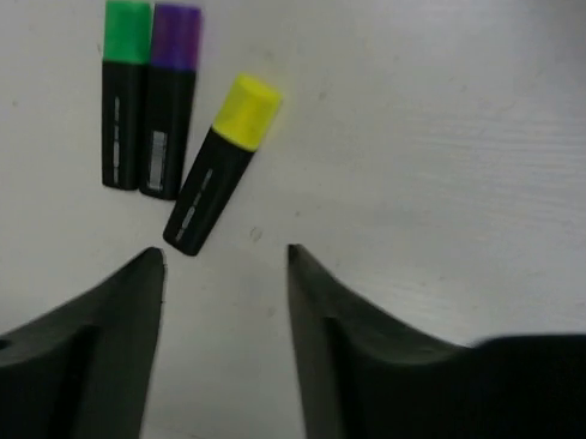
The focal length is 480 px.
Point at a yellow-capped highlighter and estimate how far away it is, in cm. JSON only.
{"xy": [246, 115], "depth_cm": 23.6}
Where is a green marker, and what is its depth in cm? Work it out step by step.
Position in the image: (128, 17)
Endpoints: (117, 187), (129, 0)
Size in the image = √((129 - 117)² + (187 - 0)²) = 187 px
Physical size ≈ 10.1 cm
Depth = focal length · physical size / size in the image = 480 · 10.1 / 187 = 25.9 cm
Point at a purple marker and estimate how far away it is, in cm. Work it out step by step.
Position in the image: (176, 28)
Endpoints: (159, 197), (179, 5)
Size in the image = √((179 - 159)² + (197 - 5)²) = 193 px
Physical size ≈ 10.2 cm
Depth = focal length · physical size / size in the image = 480 · 10.2 / 193 = 25.4 cm
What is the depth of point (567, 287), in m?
0.218
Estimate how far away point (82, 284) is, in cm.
30.9
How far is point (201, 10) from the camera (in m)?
0.248
